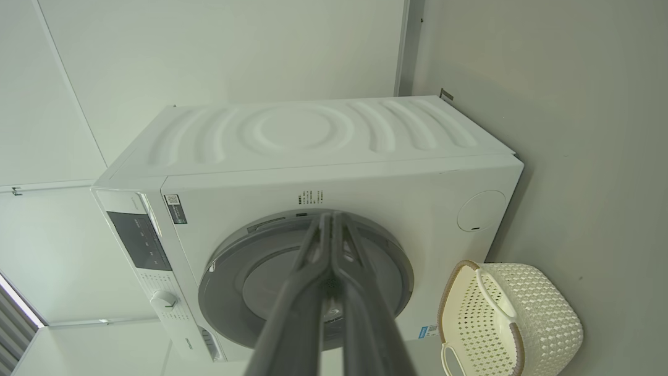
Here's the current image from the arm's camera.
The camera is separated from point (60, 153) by 41.9 inches.
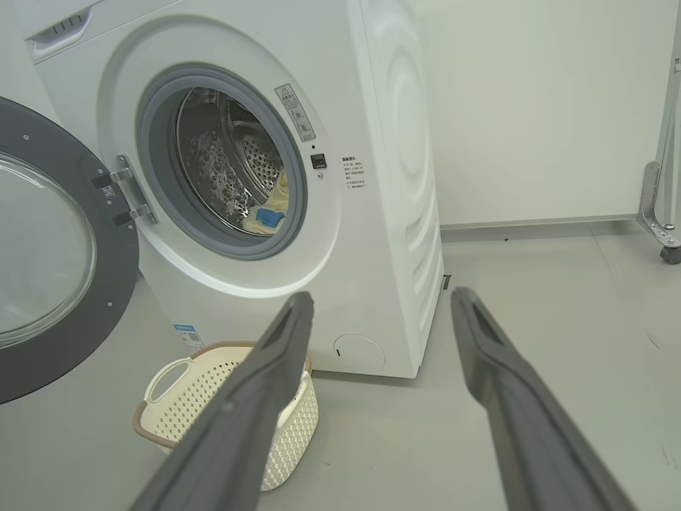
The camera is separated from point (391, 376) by 26.5 inches.
